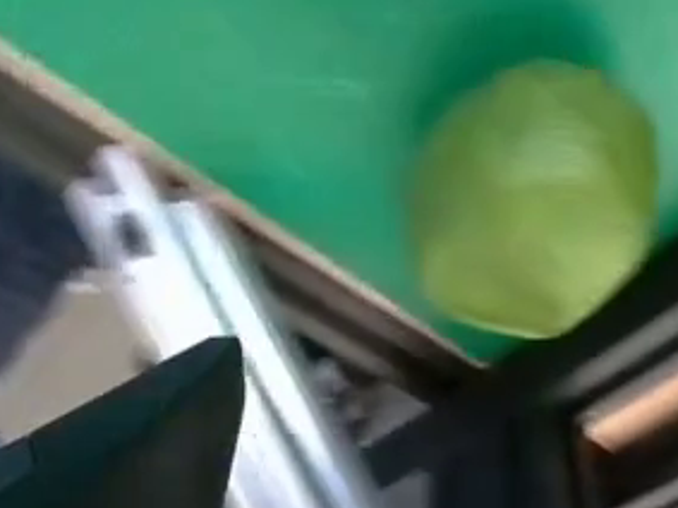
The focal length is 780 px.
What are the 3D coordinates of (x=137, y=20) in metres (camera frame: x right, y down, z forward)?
(-0.039, -0.047, 0.162)

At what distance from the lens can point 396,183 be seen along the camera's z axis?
177 millimetres

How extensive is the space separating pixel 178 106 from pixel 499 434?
110 millimetres

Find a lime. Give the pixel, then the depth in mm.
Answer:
(535, 192), 123 mm

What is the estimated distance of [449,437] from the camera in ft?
0.666

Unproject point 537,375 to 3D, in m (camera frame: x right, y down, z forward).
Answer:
(0.051, 0.031, 0.194)

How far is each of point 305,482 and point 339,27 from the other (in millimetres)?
90

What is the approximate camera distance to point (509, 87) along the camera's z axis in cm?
12.8

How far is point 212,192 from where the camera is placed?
186mm

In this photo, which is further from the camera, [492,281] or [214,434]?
[492,281]

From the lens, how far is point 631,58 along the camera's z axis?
0.487ft

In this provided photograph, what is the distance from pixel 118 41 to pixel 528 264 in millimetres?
96

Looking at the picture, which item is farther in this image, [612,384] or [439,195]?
[612,384]

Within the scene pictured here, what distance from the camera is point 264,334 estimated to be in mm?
171

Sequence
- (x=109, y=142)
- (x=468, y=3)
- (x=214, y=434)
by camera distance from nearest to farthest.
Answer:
1. (x=214, y=434)
2. (x=468, y=3)
3. (x=109, y=142)

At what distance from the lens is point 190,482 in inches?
3.56

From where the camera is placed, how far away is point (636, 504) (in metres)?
0.210

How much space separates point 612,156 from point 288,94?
0.073 metres
